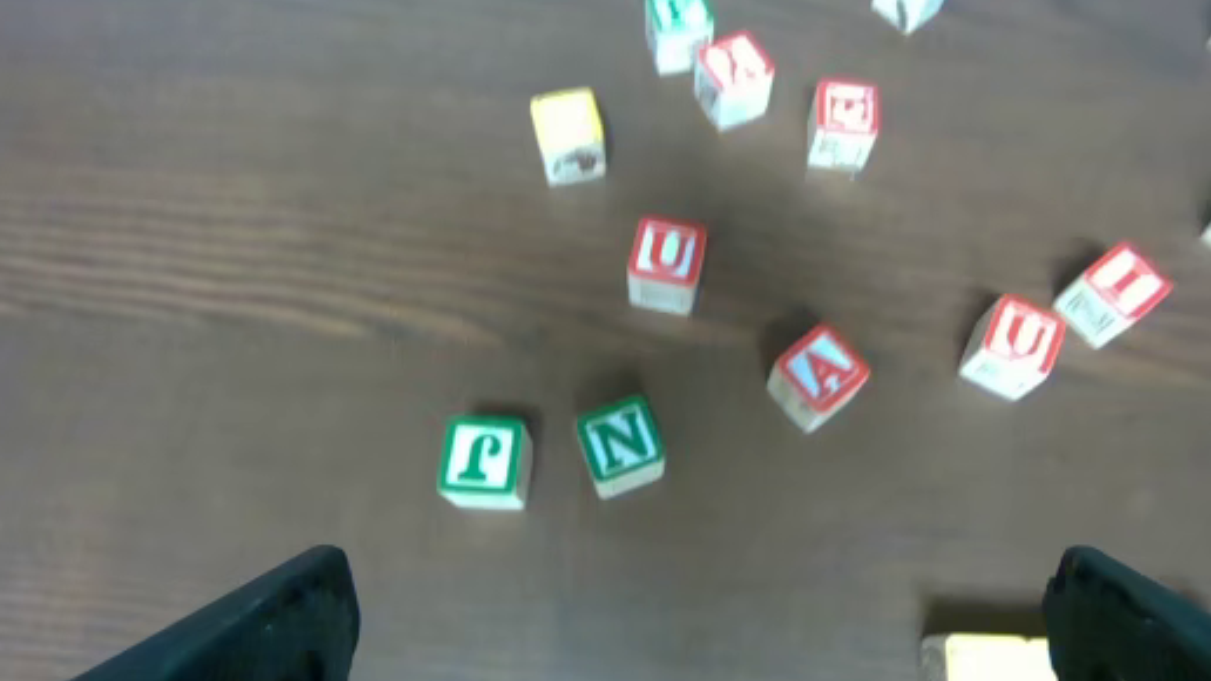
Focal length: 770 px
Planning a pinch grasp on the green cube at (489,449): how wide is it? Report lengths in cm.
3.4cm
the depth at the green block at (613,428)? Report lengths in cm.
30.3cm
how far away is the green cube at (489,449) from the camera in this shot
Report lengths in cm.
29.8cm
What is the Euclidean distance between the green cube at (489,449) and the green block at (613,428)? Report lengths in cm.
4.9cm
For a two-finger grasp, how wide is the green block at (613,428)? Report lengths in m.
0.029m
